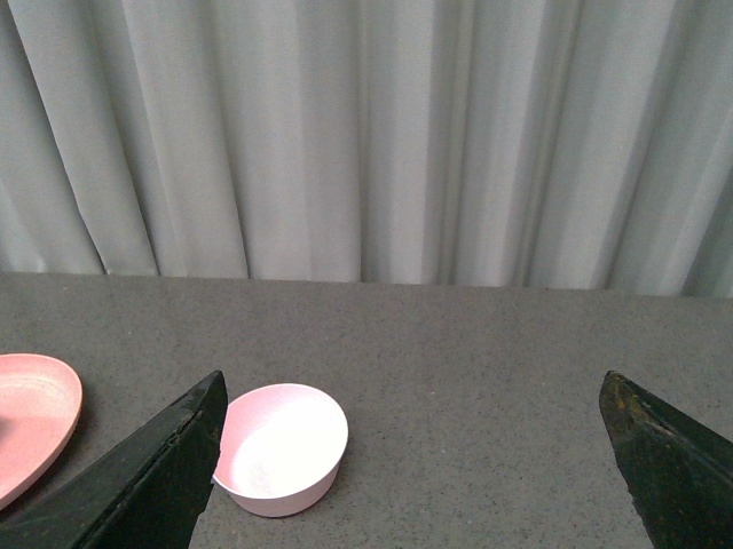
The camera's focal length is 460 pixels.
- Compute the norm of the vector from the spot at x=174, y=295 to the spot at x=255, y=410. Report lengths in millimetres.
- around 312 mm
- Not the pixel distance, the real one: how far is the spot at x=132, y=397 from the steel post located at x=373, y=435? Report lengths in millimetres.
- not in view
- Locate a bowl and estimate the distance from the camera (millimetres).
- x=281, y=447, 442 mm
